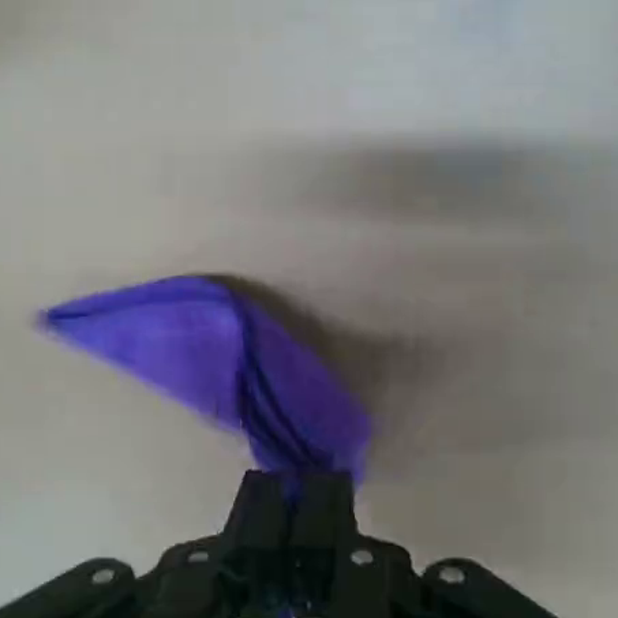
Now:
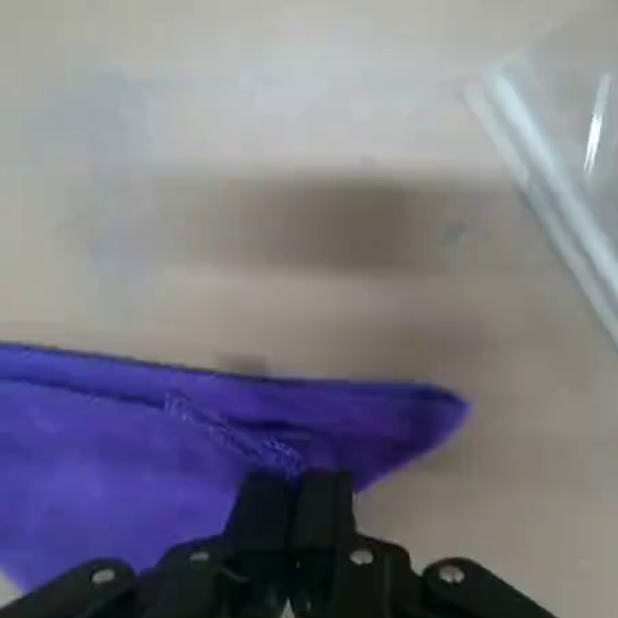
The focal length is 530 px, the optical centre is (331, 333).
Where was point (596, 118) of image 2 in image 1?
out of view
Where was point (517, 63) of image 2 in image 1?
out of view
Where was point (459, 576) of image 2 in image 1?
on the gripper
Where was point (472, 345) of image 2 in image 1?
out of view
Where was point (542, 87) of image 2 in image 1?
out of view
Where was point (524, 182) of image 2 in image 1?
out of view
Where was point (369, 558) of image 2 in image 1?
on the gripper
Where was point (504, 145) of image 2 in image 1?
out of view
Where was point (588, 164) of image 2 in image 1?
out of view
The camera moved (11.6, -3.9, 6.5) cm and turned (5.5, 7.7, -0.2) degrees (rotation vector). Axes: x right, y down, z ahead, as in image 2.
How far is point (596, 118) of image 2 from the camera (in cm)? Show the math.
In image 1: out of view, so can't triangulate
Depth ≈ 17.3 cm
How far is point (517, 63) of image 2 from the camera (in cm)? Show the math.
In image 1: out of view, so can't triangulate
Depth ≈ 16.9 cm
